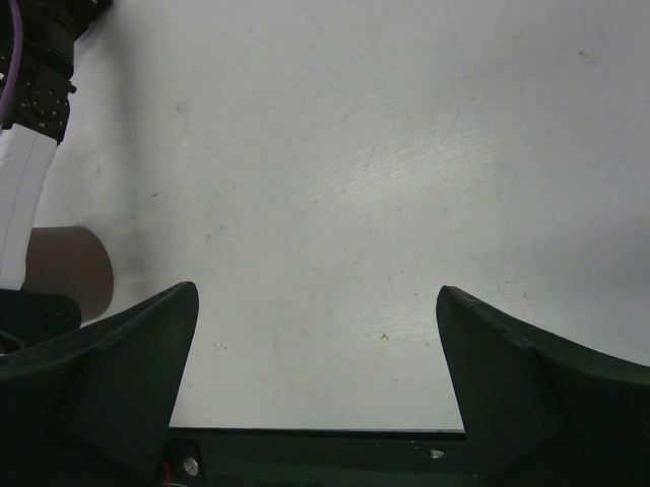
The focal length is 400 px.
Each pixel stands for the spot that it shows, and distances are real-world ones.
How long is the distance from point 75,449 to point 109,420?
0.039 ft

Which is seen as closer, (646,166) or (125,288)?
(646,166)

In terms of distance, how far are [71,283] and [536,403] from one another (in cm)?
64.3

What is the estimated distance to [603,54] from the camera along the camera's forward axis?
0.315 meters

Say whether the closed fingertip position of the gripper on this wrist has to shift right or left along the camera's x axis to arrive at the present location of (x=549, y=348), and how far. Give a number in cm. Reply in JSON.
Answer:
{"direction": "right", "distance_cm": 5.1}

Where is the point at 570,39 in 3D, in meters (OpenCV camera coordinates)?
(0.202, -0.166, 0.323)

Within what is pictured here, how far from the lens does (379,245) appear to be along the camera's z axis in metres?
0.423

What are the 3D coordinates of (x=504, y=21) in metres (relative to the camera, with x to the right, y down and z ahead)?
(0.157, -0.191, 0.343)

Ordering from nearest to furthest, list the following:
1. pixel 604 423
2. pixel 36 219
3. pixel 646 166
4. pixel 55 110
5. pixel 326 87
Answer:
pixel 604 423, pixel 646 166, pixel 326 87, pixel 55 110, pixel 36 219

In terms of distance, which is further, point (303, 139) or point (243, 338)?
point (243, 338)

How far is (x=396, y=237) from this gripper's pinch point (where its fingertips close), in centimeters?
27.6

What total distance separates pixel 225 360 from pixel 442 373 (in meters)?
0.290

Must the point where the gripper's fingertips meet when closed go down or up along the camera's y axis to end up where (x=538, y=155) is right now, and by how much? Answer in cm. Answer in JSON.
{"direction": "up", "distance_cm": 9.4}

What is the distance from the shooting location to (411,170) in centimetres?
39.7

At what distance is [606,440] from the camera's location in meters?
0.061

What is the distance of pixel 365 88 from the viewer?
0.407 m

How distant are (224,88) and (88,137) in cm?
27.6

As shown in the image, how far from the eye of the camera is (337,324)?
18.04 inches

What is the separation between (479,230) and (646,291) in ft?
0.451

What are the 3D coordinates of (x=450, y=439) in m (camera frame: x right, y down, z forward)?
(0.134, 0.208, 0.416)

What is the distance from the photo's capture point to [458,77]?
1.200 feet

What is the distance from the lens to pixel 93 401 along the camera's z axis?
0.271 feet

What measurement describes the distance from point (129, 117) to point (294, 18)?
0.288m

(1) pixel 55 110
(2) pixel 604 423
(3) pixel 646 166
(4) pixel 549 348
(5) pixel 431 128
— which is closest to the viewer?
(2) pixel 604 423

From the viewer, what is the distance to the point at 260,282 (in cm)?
50.0

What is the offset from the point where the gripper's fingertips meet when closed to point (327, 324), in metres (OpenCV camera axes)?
(0.008, 0.077, 0.315)

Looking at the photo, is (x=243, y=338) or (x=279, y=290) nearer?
(x=279, y=290)
